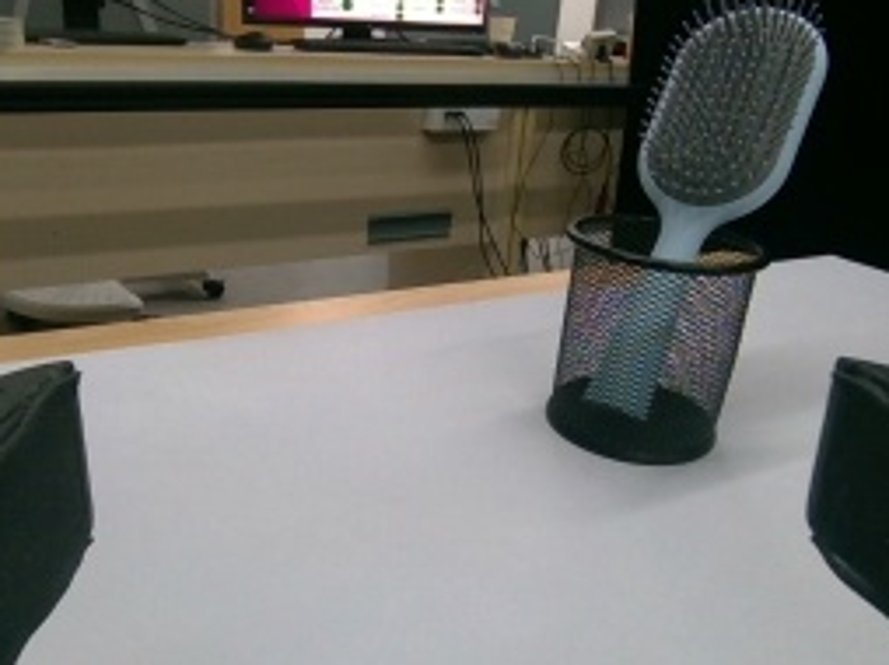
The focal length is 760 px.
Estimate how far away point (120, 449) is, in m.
0.345
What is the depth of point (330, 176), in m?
1.573
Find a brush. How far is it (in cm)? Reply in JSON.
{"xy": [747, 64], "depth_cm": 36.0}
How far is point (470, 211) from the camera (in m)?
1.727
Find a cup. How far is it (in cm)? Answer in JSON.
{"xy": [635, 292], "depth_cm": 32.4}
